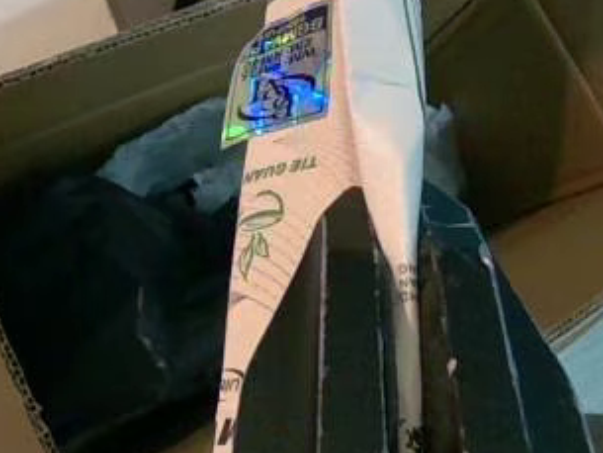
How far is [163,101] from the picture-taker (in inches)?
18.16

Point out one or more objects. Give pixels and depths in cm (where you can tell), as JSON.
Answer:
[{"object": "flattened paper carton", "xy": [321, 149], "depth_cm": 12.1}, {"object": "black bag", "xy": [101, 287]}]

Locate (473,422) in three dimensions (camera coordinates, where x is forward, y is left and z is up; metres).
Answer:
(0.068, -0.014, -0.016)

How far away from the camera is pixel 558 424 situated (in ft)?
0.228

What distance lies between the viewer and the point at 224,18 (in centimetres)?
39.7

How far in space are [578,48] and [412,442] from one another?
1.653 feet

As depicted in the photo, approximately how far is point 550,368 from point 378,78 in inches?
1.75

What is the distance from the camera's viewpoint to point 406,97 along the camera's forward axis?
101mm

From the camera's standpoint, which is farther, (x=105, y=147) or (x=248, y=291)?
(x=105, y=147)

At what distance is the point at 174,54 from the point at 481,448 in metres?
0.366

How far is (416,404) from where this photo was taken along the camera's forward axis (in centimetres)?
8.1

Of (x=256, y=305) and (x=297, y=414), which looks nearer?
(x=297, y=414)

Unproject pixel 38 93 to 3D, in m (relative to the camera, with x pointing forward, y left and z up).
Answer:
(0.376, 0.123, 0.062)

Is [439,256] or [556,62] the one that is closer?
[439,256]

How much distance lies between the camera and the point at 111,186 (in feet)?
1.518

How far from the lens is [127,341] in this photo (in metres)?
0.421

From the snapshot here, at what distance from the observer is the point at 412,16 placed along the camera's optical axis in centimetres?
11.2

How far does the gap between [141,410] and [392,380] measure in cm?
37.2
